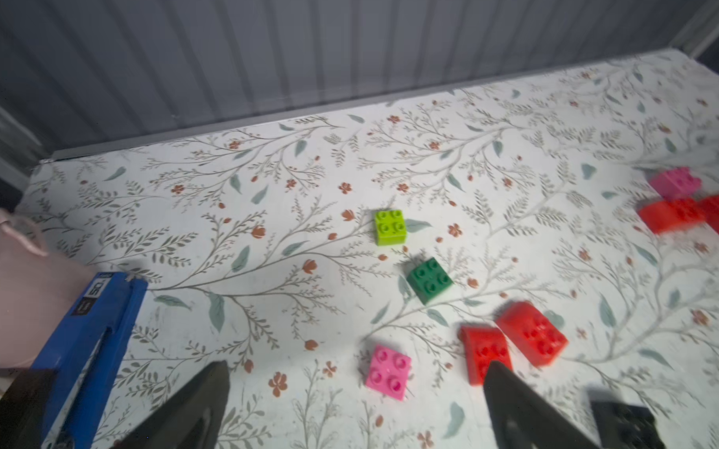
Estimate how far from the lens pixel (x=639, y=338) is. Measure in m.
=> about 0.260 m
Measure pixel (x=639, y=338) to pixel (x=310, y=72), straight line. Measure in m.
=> about 0.479 m
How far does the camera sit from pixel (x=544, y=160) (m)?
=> about 0.375 m
